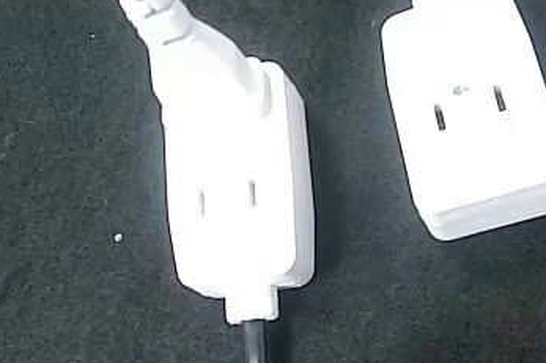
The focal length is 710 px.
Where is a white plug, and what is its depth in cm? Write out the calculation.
Location: (483, 150)
Endpoints: (395, 119), (543, 81)
Size in pixels = sqrt((543 - 395)^2 + (119 - 81)^2) = 153 px
Physical size: about 2.9 cm
Depth = focal length * physical size / size in pixels = 710 * 2.9 / 153 = 13.5 cm
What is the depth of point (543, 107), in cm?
13.9
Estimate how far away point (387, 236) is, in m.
0.164
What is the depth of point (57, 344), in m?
0.182
